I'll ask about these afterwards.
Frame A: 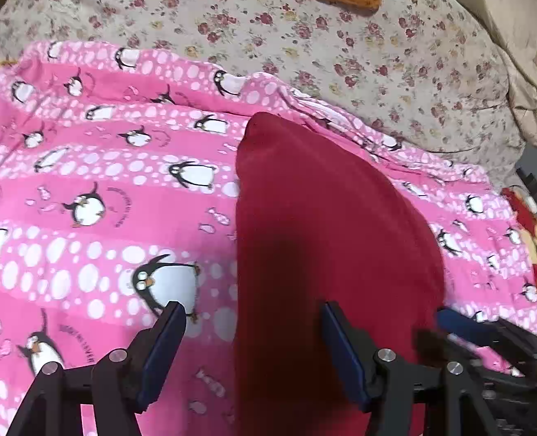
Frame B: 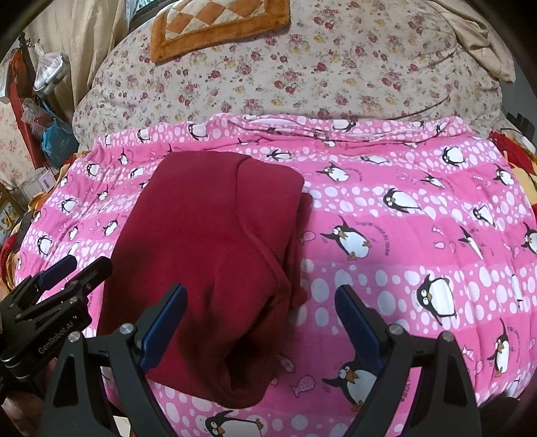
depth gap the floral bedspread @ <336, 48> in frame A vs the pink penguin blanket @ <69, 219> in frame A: 219 mm
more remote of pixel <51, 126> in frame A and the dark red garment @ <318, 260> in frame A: pixel <51, 126> in frame A
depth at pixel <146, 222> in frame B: 185 mm
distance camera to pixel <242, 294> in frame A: 128 mm
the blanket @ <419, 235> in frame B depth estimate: 179 mm
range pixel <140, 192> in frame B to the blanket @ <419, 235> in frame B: 486 mm
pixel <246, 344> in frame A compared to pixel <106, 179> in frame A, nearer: pixel <246, 344> in frame A
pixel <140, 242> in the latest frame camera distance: 175 mm
